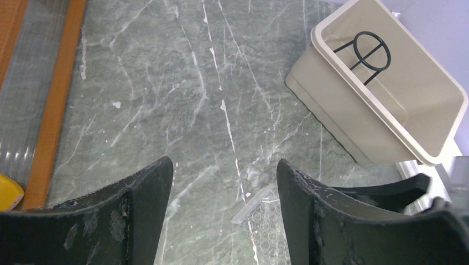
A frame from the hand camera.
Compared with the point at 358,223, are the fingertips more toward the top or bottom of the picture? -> Top
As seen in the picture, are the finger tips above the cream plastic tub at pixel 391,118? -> No
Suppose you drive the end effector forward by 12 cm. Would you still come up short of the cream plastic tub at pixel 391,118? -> Yes
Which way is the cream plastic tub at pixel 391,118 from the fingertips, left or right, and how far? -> Right: 24.4 cm
